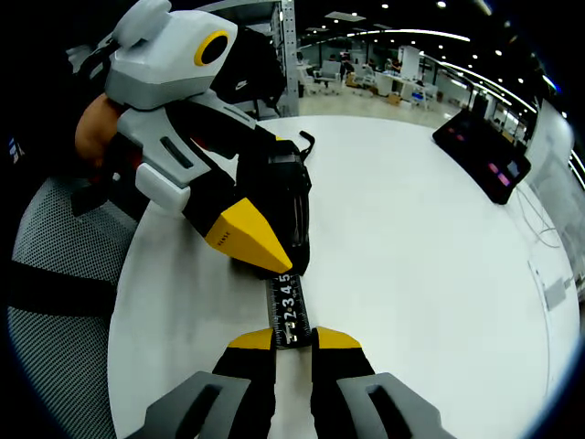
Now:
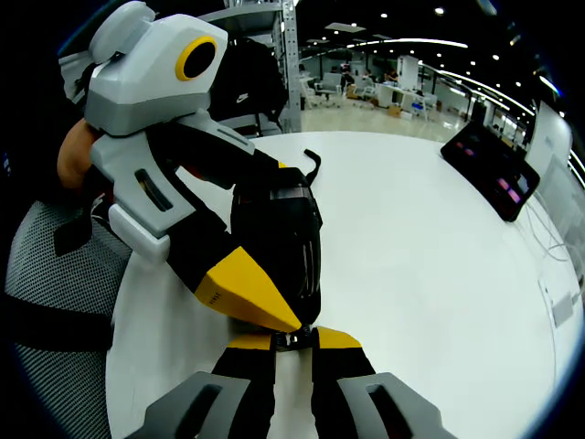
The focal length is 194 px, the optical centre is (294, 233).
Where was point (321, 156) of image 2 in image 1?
[315, 137]
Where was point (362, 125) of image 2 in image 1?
[361, 113]
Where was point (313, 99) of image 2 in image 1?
[311, 86]
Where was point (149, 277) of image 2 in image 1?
[153, 250]
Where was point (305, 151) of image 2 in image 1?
[301, 132]
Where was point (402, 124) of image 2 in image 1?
[401, 113]
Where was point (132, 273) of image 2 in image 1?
[139, 243]
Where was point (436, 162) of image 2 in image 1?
[429, 147]
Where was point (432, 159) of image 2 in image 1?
[426, 144]
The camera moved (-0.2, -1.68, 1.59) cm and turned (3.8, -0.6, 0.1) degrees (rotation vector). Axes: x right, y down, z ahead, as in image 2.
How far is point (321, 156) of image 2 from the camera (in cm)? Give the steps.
Match in image 1: (315, 137)
Lens distortion: too large to triangulate
Depth by eye ≈ 30.5 cm
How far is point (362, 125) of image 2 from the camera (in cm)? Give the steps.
Match in image 1: (361, 113)
Lens distortion: too large to triangulate
Depth by eye ≈ 235.3 cm
